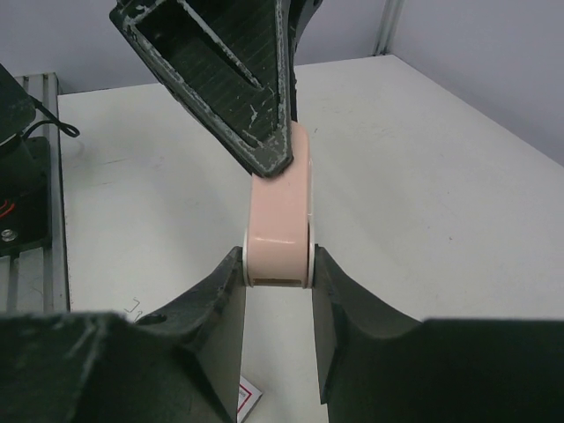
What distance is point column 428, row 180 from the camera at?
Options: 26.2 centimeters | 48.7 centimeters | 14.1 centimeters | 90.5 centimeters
48.7 centimeters
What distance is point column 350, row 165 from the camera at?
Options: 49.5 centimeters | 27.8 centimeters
49.5 centimeters
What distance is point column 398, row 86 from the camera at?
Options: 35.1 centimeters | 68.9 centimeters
68.9 centimeters
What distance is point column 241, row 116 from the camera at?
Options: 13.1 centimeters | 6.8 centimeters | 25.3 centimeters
13.1 centimeters
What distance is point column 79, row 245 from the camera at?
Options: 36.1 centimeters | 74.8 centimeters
36.1 centimeters
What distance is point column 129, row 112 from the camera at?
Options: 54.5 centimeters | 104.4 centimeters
54.5 centimeters
